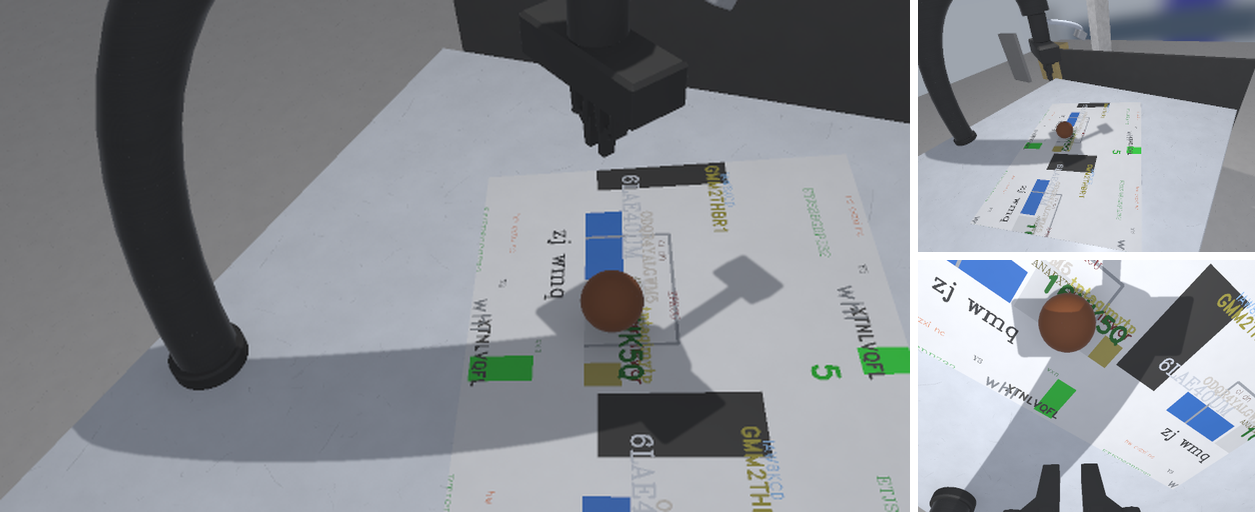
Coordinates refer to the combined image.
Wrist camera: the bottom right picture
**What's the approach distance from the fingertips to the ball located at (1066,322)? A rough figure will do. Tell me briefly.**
Looking down the gripper's axis, the fingertips are behind the ball located at (1066,322) by 0.18m.

